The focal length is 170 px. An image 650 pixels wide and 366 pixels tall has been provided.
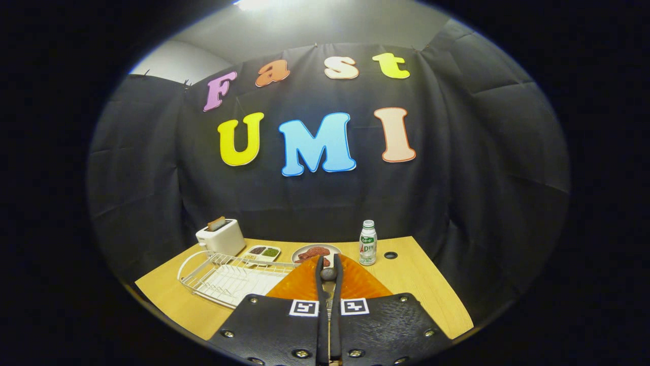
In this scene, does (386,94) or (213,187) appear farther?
(213,187)

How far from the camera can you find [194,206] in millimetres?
796

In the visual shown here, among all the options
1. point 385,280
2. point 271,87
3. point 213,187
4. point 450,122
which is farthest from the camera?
point 213,187

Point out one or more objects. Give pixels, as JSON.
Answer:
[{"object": "ribbed orange plastic plate", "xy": [299, 284]}, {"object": "white wire dish rack", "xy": [223, 276]}]

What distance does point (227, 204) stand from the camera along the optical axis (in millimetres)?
788

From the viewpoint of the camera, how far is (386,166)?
68.5 centimetres

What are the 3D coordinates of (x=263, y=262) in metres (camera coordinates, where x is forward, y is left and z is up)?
(0.490, 0.230, -0.288)

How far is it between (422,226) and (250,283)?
80.6cm

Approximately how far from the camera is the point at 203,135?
2.366 ft

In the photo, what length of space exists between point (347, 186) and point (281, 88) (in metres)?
0.642

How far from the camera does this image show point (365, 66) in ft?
1.921

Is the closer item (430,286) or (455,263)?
(430,286)

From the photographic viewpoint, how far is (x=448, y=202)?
0.691 m

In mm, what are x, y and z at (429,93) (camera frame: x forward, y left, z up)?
(571, -484, 541)

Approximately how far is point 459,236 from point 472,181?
0.326m

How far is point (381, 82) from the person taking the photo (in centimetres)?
59.8

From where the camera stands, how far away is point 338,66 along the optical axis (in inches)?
23.54

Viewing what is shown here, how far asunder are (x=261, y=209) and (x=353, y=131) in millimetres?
604
